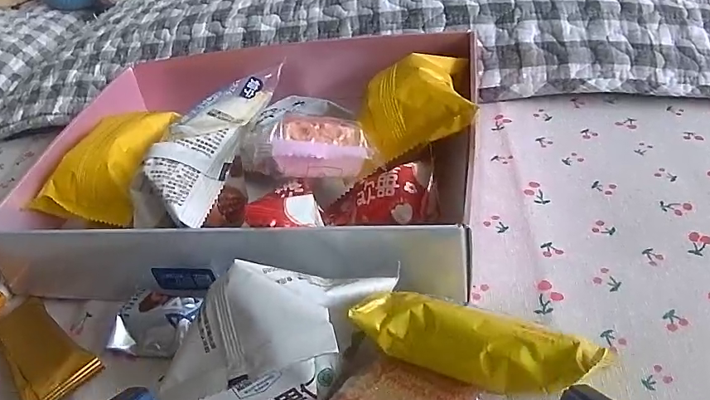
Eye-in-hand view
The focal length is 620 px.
Question: With left and right reversed by mistake, which of the white packet at (186, 168) or the yellow pack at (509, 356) would be picked as 'the one on the right'?
Answer: The white packet

Question: Should I tell a person facing the camera to turn to their left from the yellow pack to find the white packet at (186, 168)?
Answer: No

